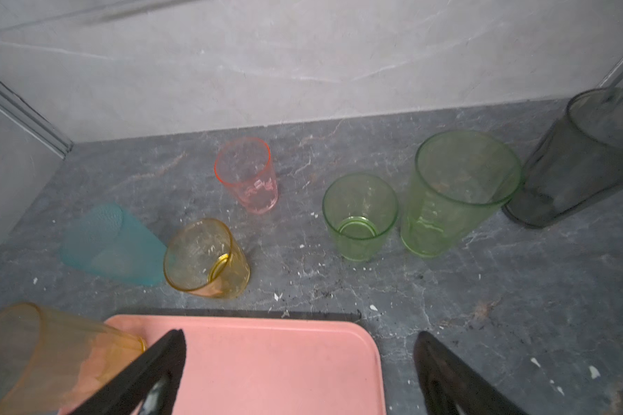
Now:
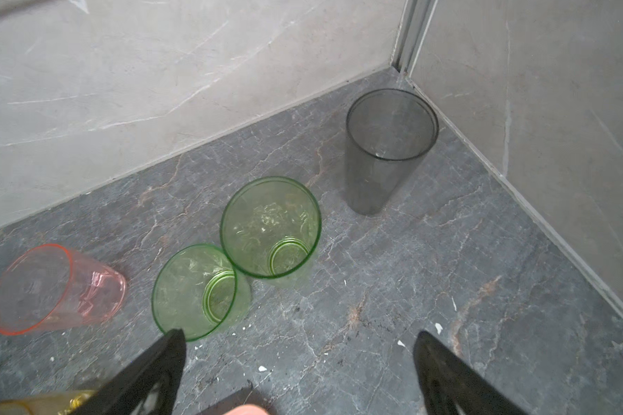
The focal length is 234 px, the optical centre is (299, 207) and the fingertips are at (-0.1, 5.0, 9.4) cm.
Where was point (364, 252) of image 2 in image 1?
[510, 258]
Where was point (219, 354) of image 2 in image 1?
[337, 278]
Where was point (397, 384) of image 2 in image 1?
[521, 397]
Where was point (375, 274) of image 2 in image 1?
[518, 284]
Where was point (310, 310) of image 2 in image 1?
[433, 283]
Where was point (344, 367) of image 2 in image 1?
[458, 349]
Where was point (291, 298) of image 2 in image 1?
[416, 265]
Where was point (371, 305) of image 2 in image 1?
[505, 310]
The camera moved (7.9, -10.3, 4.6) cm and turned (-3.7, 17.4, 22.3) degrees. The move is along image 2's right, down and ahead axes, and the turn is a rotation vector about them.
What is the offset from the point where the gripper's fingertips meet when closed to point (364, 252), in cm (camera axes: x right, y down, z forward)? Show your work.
Match in image 1: (510, 258)
Lens distortion: small
Corrected for the turn = (510, 258) rotated by (3.7, -17.4, -22.3) degrees = (407, 179)
Disparity in y = 179 - 252 = -73 px
Pixels from centre = 179 - 207 = -28 px
Depth = (focal length × move down - pixels from centre × move ahead) / disparity = (234 × (-10.3) - (-28) × 4.6) / (-73) = (-2410.2 - (-128.8)) / (-73) = -2281.4 / (-73) = 31.3 cm
Right of the camera ≈ 8.7 cm
Down from the camera ≈ 5.6 cm
From the fingertips = (right, down, depth) - fingertips = (8.7, 5.6, 31.3) - (-0.1, 5.0, 9.4) = (8.8, 0.6, 21.9) cm
Would the fingertips close on that exact spot? no
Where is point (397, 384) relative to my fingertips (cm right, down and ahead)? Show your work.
Match in image 1: (521, 397)
Lens distortion: small
Corrected for the turn = (521, 397) rotated by (3.7, -17.4, -22.3) degrees = (446, 275)
Disparity in y = 275 - 384 = -109 px
Pixels from centre = 275 - 207 = 68 px
Depth = (focal length × move down - pixels from centre × move ahead) / disparity = (234 × (-10.3) - 68 × 4.6) / (-109) = (-2410.2 - 312.8) / (-109) = -2723 / (-109) = 25.0 cm
Right of the camera ≈ 10.6 cm
Down from the camera ≈ 17.8 cm
From the fingertips = (right, down, depth) - fingertips = (10.6, 17.8, 25.0) - (-0.1, 5.0, 9.4) = (10.7, 12.8, 15.6) cm
Would the fingertips close on that exact spot? no
